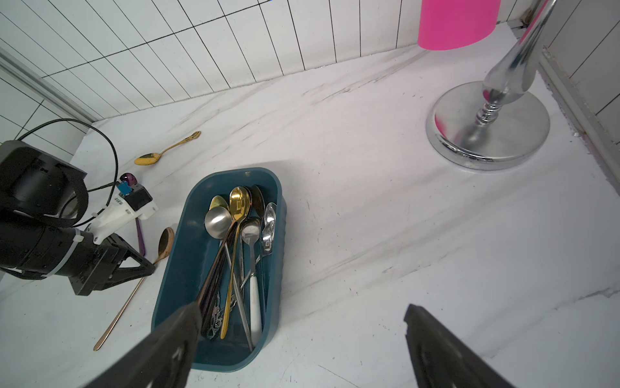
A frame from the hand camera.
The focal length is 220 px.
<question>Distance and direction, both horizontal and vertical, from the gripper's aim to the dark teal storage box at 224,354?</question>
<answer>3.9 inches to the left, then 8.1 inches down</answer>
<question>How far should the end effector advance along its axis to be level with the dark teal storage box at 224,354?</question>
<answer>3.9 inches</answer>
